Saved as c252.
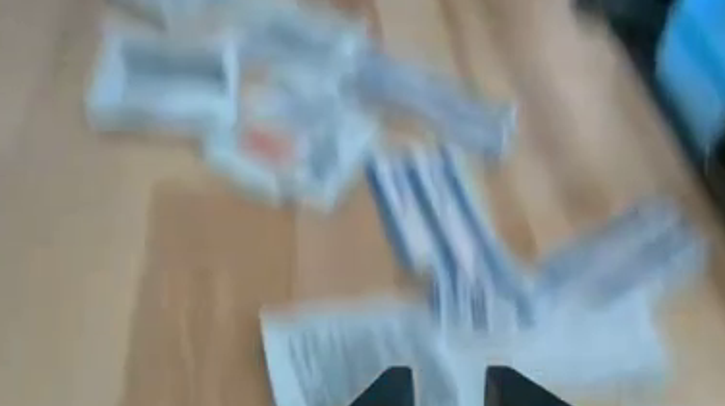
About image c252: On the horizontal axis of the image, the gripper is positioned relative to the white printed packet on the right.
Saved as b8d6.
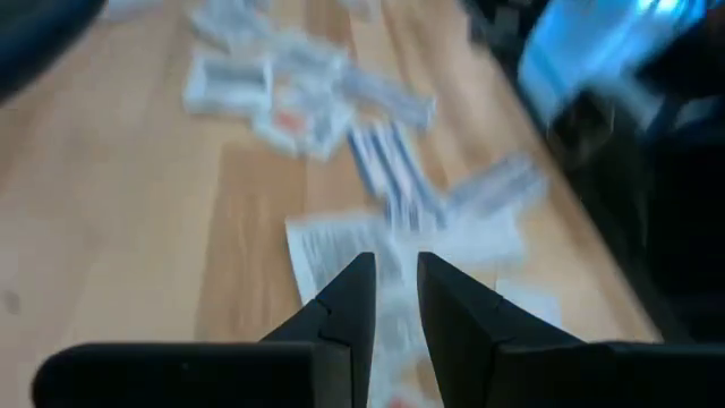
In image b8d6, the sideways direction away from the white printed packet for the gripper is right.
